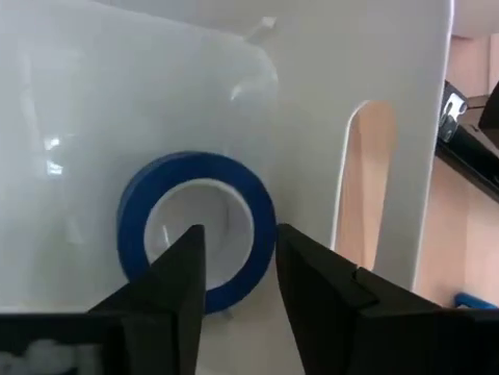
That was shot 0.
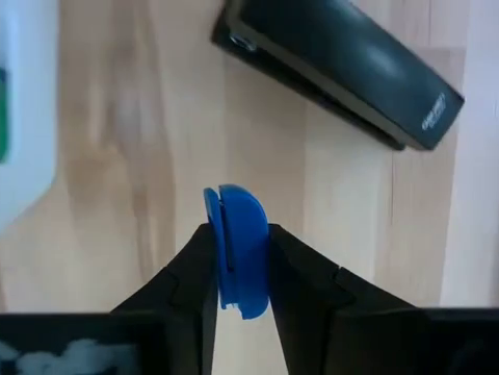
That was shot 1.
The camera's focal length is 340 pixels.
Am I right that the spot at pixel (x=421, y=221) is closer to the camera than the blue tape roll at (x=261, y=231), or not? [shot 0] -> yes
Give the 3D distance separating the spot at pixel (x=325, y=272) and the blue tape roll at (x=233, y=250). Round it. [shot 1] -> From the spot at pixel (x=325, y=272) to the blue tape roll at (x=233, y=250) it is 1 in.
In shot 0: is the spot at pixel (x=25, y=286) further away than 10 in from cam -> no
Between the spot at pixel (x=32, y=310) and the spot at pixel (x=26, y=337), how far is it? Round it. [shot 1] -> Taking depth into account, the spot at pixel (x=26, y=337) and the spot at pixel (x=32, y=310) are 8 in apart.
